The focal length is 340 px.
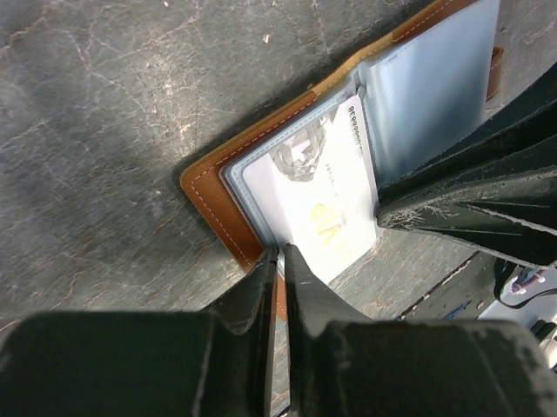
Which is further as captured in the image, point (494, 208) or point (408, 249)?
point (408, 249)

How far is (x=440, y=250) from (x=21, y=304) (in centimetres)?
25.9

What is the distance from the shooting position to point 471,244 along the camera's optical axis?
162 mm

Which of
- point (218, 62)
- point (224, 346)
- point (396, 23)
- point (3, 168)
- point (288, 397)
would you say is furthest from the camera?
point (288, 397)

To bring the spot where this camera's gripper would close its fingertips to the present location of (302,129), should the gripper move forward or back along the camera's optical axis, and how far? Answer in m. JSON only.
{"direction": "back", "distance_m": 0.026}

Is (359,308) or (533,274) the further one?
(533,274)

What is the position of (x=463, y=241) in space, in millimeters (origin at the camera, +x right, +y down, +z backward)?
(86, 16, -163)

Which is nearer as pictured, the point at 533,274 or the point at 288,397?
the point at 288,397

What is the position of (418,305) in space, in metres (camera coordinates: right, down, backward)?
(0.111, 0.080, -0.281)

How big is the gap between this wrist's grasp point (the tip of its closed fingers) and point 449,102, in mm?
109

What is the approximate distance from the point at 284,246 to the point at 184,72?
0.256ft

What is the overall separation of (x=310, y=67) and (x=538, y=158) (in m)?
0.092

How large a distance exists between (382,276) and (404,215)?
0.262ft

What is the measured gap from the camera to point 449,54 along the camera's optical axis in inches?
5.79

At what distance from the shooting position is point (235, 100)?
117mm

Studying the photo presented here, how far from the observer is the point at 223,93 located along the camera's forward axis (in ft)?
0.374

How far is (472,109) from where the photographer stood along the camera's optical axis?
17.3 cm

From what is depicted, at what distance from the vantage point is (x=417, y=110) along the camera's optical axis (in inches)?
6.07

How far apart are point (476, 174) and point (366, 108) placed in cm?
5.3

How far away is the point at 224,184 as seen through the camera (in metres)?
0.123

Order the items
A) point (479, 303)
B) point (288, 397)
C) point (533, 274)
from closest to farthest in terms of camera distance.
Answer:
point (288, 397)
point (479, 303)
point (533, 274)

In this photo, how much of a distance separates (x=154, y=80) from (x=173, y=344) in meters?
0.090

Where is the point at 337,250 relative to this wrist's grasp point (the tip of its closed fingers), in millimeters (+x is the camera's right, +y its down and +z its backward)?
(28, 0, -18)

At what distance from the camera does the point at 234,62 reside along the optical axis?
0.367 feet

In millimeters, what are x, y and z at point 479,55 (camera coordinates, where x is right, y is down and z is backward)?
(91, -72, -156)

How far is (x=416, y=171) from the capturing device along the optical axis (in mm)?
160

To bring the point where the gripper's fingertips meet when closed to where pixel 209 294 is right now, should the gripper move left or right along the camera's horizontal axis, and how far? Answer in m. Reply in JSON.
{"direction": "left", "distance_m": 0.030}
